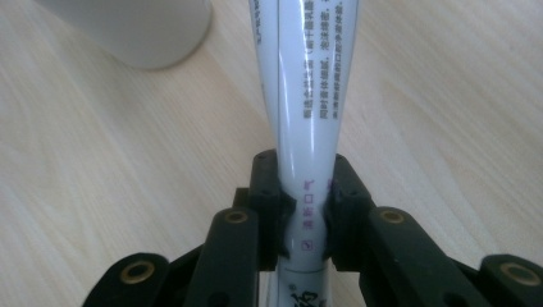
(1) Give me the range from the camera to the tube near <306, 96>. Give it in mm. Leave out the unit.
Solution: 72
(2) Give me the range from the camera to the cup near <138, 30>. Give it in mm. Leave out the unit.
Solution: 131
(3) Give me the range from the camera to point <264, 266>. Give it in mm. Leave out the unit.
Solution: 80
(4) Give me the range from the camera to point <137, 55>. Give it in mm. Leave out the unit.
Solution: 152
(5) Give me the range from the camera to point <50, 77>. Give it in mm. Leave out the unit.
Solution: 178
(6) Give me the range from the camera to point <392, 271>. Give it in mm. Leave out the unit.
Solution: 56
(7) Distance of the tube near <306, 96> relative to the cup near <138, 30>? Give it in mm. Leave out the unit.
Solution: 102
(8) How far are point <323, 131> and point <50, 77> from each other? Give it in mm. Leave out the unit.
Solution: 192
